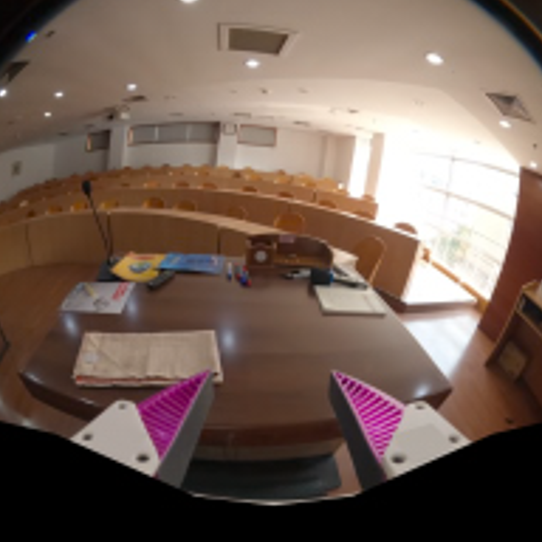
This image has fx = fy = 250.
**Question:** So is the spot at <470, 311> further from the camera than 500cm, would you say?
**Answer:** nope

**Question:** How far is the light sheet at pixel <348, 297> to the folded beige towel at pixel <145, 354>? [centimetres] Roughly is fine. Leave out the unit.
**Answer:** 74

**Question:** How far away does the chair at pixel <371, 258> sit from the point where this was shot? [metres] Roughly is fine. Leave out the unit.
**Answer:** 2.47

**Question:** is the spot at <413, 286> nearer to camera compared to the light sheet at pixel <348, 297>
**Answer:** nope

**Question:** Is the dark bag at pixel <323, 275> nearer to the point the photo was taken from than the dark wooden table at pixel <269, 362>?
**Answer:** nope

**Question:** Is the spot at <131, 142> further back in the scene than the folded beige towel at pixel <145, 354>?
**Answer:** yep

